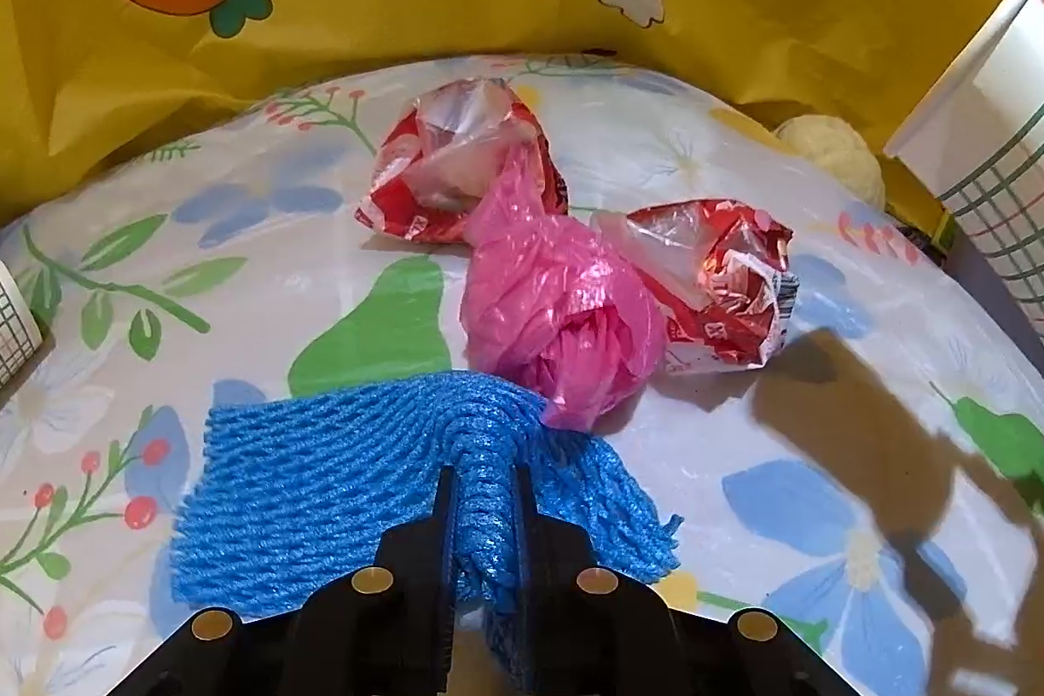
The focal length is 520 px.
To grasp the pink plastic bag @ <559, 315>, the gripper must open about 2.1 inches.
The estimated depth of the shiny red wrapper @ <710, 260> from the camera is 6.4 inches.
Relative to the camera, the pink plastic bag @ <559, 315> sits at a depth of 5.3 inches.
The distance separating the shiny red wrapper @ <710, 260> and the pink plastic bag @ <559, 315> is roughly 2.6 inches.
